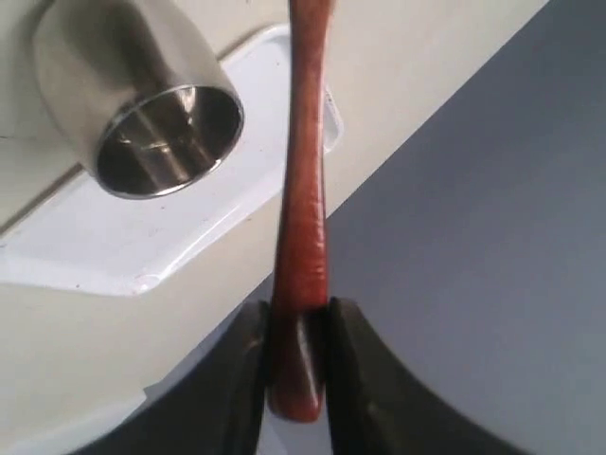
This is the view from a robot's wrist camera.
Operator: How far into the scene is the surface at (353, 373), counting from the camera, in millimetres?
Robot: Its depth is about 82 mm.
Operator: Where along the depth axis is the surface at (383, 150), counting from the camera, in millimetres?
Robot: The depth is 565 mm.
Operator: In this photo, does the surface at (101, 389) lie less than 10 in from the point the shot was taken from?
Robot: nope
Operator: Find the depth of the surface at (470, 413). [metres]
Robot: I'd estimate 0.769 m.
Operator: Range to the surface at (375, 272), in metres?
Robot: It's 0.884 m away.
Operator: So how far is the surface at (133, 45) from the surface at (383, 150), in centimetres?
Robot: 42.0 cm or so.
